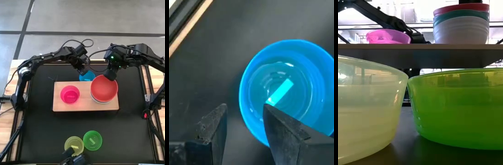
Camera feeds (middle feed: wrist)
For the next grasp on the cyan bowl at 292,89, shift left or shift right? right
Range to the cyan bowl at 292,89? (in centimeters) 19.4 cm
